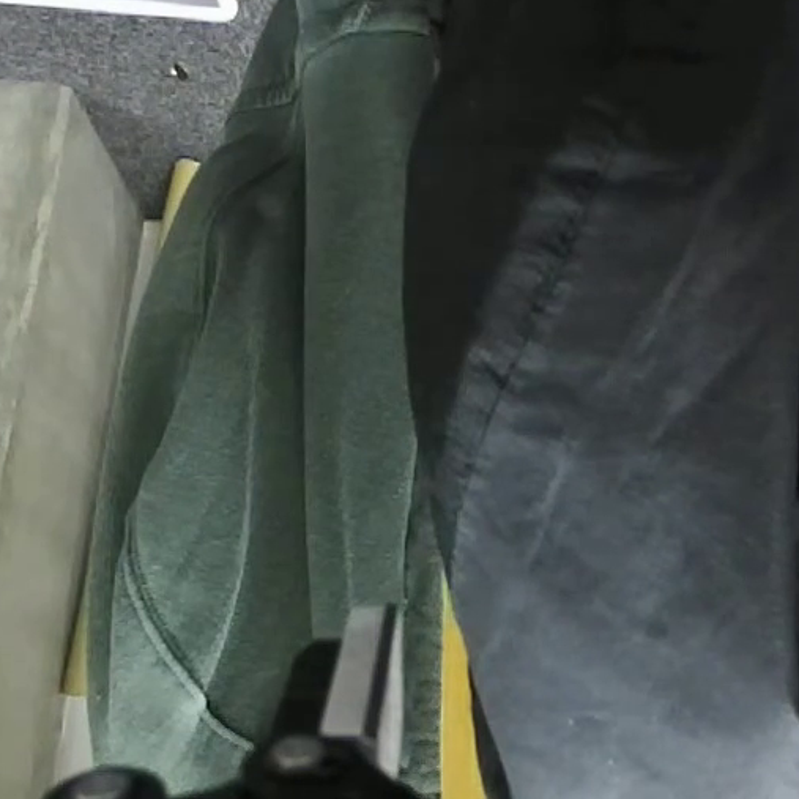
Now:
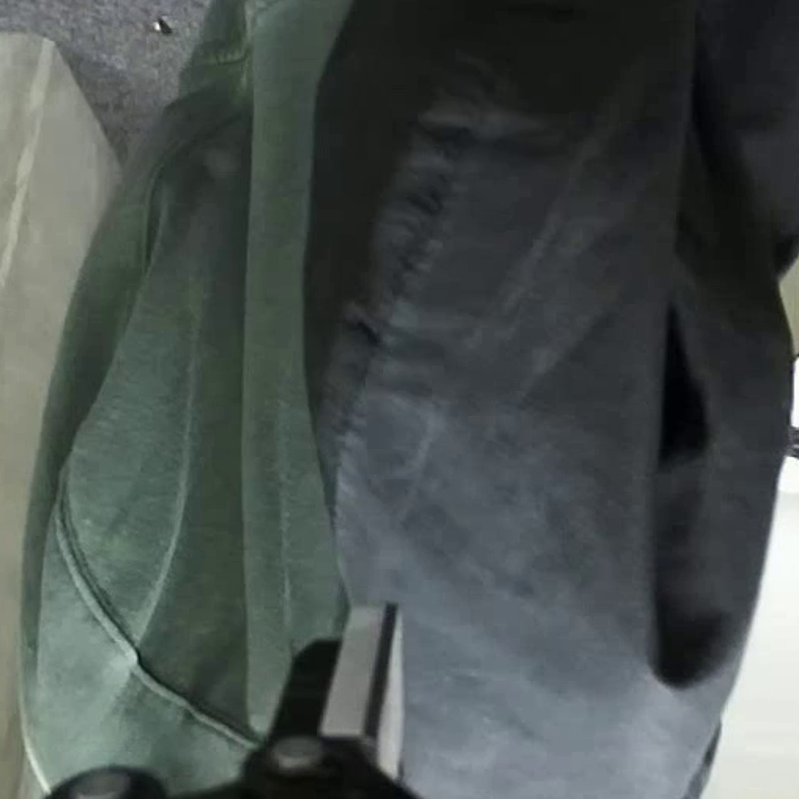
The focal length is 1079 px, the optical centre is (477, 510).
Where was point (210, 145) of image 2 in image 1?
[261, 189]
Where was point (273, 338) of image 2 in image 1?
[333, 378]
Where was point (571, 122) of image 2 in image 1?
[702, 163]
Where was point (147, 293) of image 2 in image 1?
[207, 337]
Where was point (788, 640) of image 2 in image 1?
out of view
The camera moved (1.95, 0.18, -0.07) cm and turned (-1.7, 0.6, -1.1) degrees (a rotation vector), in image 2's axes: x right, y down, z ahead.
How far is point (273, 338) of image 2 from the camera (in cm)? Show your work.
Same point in image 1: (333, 378)
Lens distortion: small
Without the rotation = (333, 378) rotated by (1.7, -0.6, 1.1) degrees = (324, 342)
Shift in x = 324 - 273 = 51 px
Pixels from centre = 324 - 477 = -153 px
Depth = (focal length × move right - pixels from centre × move ahead) / shift = (1079 × 1.95 - (-153) × (-0.07)) / 51 = (2104.05 - 10.71) / 51 = 2093.34 / 51 = 41.0 cm
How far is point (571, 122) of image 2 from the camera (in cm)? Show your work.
Same point in image 1: (702, 163)
Lens distortion: small
Without the rotation = (702, 163) rotated by (1.7, -0.6, 1.1) degrees = (699, 132)
Shift in x = 699 - 571 = 128 px
Pixels from centre = 699 - 477 = 222 px
Depth = (focal length × move right - pixels from centre × move ahead) / shift = (1079 × 1.95 - 222 × (-0.07)) / 128 = (2104.05 - (-15.54)) / 128 = 2119.59 / 128 = 16.6 cm
